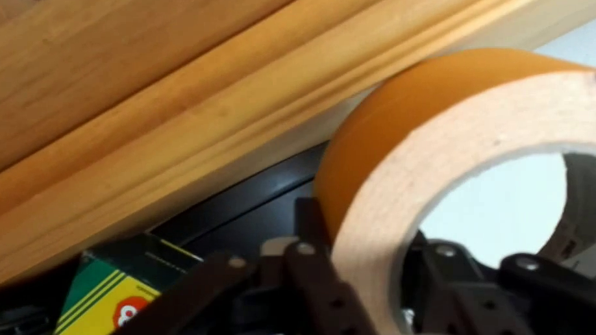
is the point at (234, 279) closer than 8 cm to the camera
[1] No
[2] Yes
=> 1
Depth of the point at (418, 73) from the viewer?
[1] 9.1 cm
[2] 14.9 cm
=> 2
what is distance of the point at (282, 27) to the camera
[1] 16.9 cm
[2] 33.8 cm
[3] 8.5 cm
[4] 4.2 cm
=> 1
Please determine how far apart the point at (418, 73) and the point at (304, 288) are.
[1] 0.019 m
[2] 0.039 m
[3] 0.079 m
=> 3
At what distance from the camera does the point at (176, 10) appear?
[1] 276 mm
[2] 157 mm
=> 2
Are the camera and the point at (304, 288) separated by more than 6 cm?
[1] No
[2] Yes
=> 2
